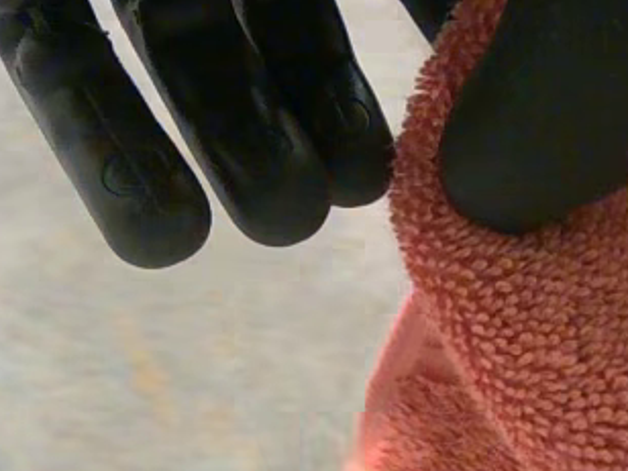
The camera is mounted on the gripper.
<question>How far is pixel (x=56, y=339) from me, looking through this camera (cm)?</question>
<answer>64.8 cm from the camera.</answer>
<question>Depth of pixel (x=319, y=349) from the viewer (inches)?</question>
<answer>About 23.6 in from the camera.</answer>
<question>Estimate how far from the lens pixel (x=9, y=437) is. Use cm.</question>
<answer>I'd estimate 63.1 cm.</answer>
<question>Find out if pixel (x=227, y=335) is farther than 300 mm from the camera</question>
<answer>Yes</answer>
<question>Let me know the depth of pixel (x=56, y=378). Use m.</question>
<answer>It's about 0.639 m away.</answer>
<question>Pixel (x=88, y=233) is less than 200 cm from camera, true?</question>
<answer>Yes</answer>
